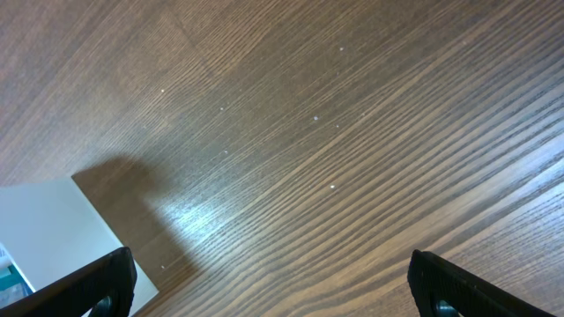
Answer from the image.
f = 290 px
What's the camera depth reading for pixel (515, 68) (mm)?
I'd say 231 mm.
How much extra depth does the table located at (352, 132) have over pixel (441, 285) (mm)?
189 mm behind.
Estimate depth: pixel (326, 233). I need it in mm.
Depth: 282 mm.
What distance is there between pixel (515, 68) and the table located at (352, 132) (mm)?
I'd say 138 mm.
